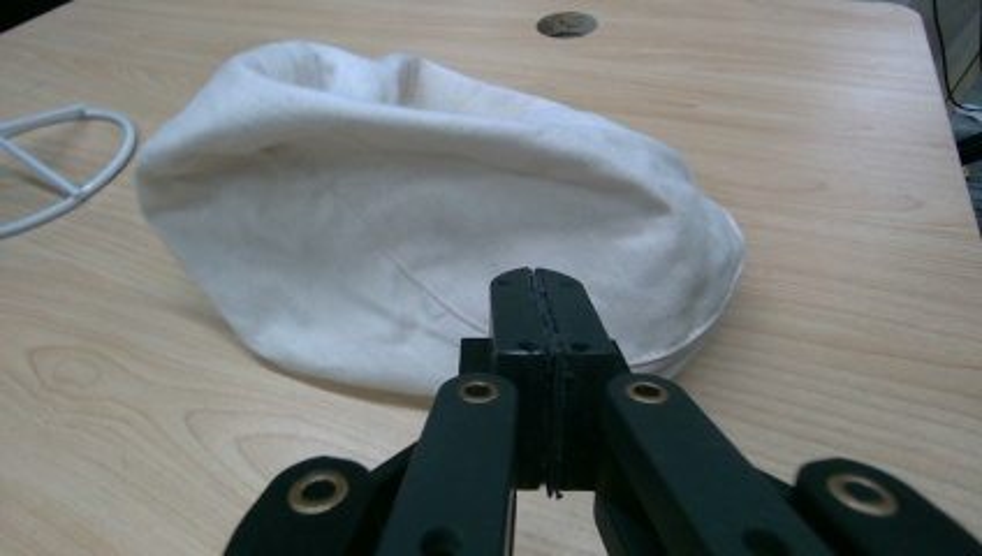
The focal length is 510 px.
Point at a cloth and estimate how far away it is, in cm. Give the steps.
Pixel: (360, 181)
Endpoints: (145, 146), (706, 328)
Size in the image = sqrt((706 - 145)^2 + (328 - 146)^2) = 590 px
Actual size: about 22.5 cm
Depth = focal length * actual size / size in the image = 510 * 22.5 / 590 = 19.4 cm
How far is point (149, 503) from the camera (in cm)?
18.4
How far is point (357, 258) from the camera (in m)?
0.198
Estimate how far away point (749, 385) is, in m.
0.193
